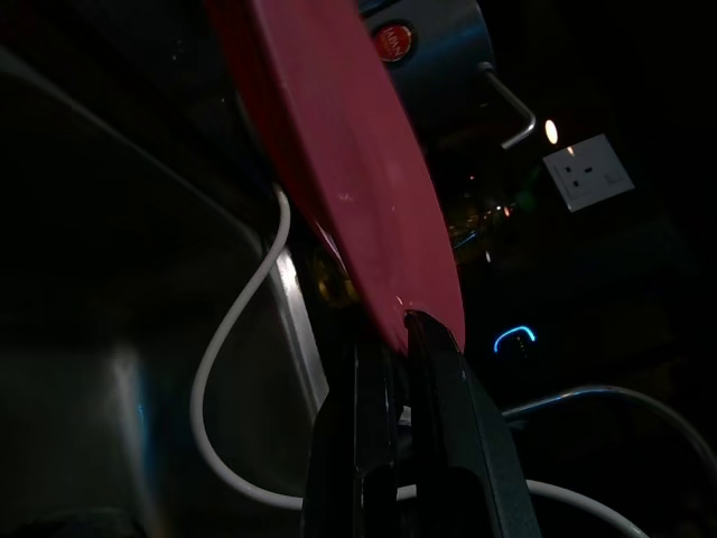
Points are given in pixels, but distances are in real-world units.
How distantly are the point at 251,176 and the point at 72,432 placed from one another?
0.283 metres

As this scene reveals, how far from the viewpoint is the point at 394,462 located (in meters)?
0.069

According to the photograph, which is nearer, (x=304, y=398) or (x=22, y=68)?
(x=22, y=68)

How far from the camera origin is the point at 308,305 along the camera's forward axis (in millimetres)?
502

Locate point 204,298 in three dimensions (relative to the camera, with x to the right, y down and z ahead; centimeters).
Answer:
(-15.1, 4.0, 44.3)

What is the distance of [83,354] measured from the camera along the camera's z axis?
0.430 meters

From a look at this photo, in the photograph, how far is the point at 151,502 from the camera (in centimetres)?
42.8

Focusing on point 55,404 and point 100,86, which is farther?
point 55,404

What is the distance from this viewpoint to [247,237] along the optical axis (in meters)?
0.431

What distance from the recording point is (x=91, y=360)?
1.430ft

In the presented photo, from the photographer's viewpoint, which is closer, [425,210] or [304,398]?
[425,210]

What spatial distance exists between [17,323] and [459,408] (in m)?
0.431

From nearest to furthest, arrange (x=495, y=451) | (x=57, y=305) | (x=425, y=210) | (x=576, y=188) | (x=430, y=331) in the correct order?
(x=495, y=451), (x=430, y=331), (x=425, y=210), (x=57, y=305), (x=576, y=188)

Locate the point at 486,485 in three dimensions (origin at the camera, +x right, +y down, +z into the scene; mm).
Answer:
(19, 33, 65)

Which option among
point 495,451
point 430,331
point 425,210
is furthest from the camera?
point 425,210

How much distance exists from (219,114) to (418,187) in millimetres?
246

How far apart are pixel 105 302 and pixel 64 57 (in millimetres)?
268

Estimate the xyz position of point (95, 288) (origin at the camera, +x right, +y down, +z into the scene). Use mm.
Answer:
(-241, 28, 412)

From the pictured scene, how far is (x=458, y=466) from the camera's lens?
6.6cm

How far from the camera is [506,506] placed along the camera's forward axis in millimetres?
63

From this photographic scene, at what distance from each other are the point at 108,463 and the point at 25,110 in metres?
0.335

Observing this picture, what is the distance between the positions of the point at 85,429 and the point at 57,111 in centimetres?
30.8

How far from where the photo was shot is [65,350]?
1.366 feet
